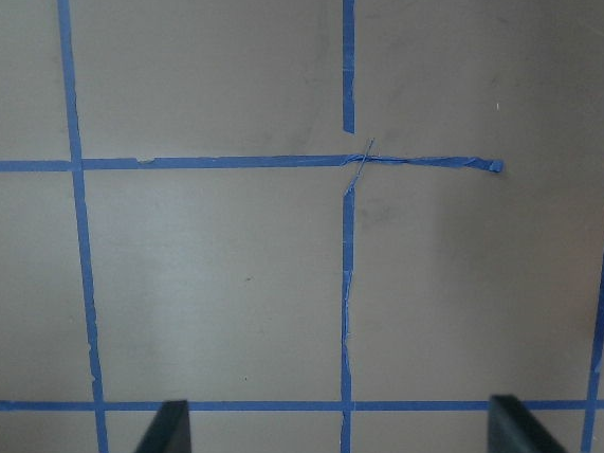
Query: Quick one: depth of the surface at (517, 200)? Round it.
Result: About 44 cm.
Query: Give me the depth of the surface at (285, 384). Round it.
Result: About 48 cm.
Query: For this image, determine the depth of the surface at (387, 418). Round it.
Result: About 48 cm.
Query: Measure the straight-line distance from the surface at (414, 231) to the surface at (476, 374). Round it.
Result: About 15 cm.
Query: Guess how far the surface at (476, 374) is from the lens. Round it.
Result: About 47 cm.
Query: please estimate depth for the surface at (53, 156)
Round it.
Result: About 44 cm.
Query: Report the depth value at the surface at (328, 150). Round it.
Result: About 44 cm.
